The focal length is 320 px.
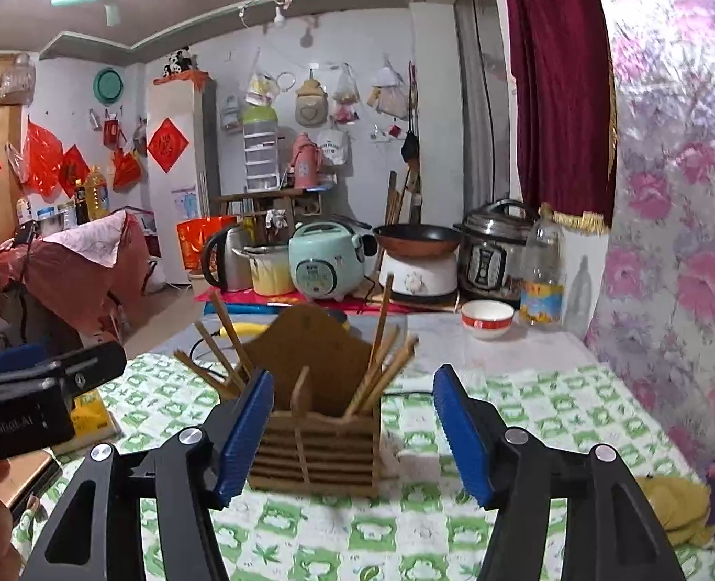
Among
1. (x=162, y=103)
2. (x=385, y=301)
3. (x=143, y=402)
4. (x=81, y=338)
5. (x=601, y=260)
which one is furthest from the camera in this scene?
(x=162, y=103)

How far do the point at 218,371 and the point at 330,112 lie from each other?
7.091 ft

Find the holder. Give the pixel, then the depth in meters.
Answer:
(314,443), 0.264 meters

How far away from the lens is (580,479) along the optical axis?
62 millimetres

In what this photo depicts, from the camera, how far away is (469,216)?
2.965 feet

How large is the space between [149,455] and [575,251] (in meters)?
0.930

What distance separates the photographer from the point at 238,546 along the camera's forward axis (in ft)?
0.706

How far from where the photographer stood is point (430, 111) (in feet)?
6.266

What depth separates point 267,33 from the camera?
1.905 meters

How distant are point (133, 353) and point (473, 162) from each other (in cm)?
248.8

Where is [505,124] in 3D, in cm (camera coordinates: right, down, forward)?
(106.9, -119.7, 192.3)

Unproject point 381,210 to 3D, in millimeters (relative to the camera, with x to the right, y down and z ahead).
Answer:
(181, -606, 2393)

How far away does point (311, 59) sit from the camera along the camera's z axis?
1982mm

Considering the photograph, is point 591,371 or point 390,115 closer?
point 591,371

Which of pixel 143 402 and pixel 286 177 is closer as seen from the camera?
pixel 143 402

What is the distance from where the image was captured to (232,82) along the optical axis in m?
2.080

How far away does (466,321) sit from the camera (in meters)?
0.657

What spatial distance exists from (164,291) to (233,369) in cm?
261.8
